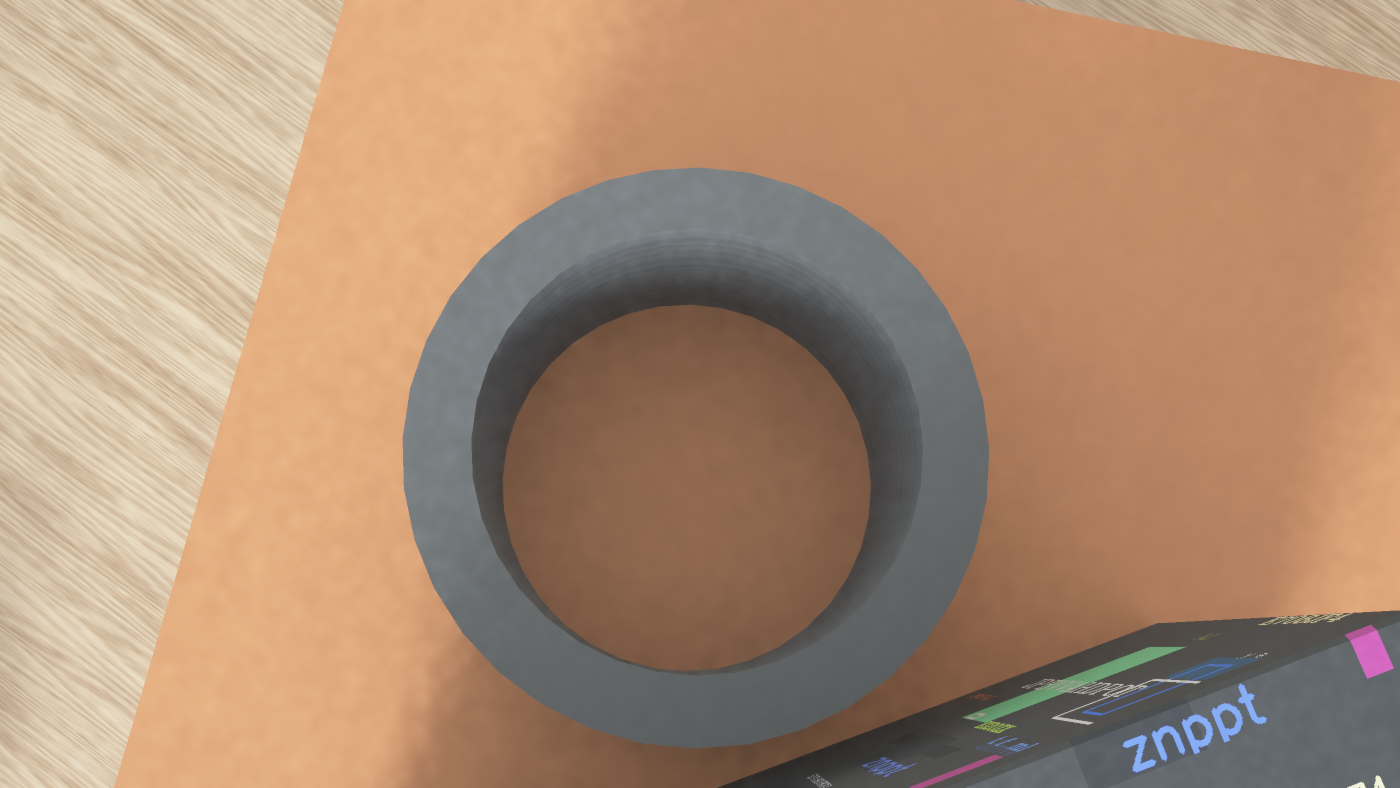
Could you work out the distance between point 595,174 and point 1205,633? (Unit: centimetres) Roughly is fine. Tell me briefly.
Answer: Best guess: 15 cm.
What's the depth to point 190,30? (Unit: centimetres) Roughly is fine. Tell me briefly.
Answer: Close to 75 cm.
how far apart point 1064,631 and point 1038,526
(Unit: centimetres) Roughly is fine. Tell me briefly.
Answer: Just about 2 cm.
